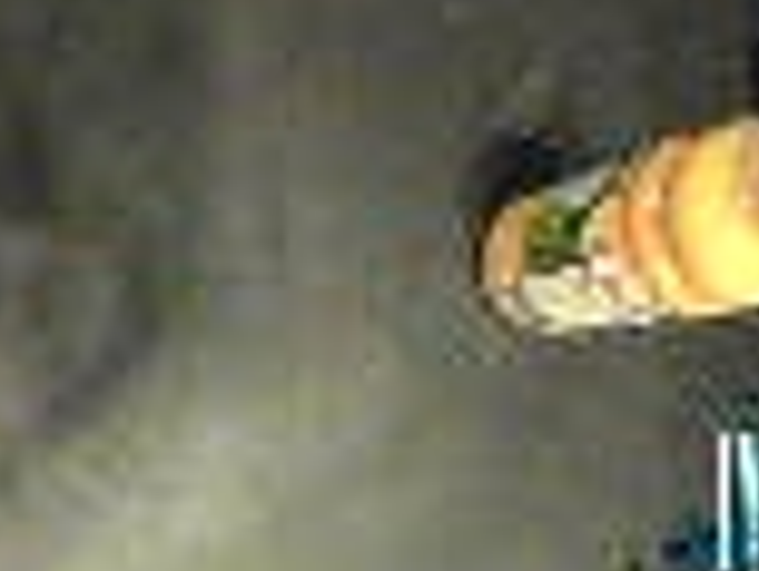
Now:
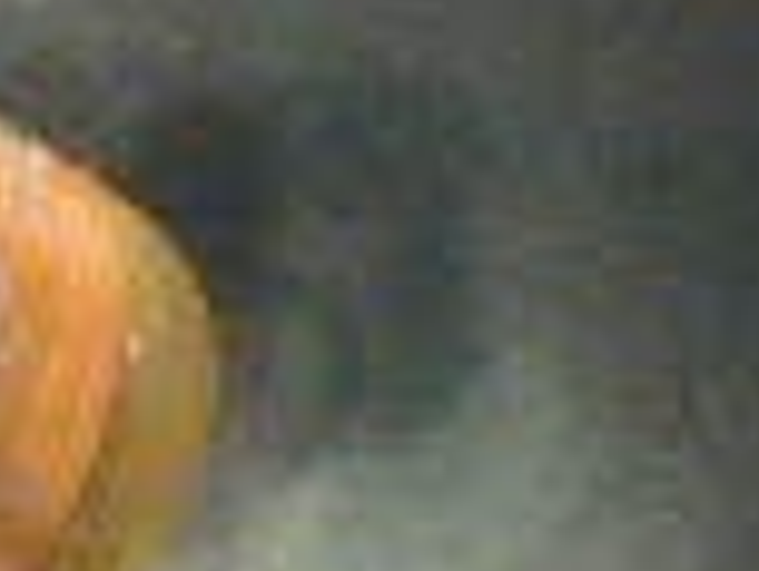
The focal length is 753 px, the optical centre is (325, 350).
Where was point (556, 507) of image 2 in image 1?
[385, 154]
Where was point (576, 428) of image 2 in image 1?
[403, 82]
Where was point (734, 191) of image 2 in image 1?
out of view
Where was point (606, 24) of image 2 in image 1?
out of view
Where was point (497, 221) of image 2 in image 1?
out of view
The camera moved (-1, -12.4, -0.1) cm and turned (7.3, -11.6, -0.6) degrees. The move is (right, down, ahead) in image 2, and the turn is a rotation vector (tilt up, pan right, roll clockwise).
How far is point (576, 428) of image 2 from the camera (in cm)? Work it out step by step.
In image 1: (403, 82)
Lens distortion: too large to triangulate
Depth ≈ 35.9 cm
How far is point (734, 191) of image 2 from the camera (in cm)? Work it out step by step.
In image 1: out of view, so can't triangulate
Depth ≈ 39.5 cm
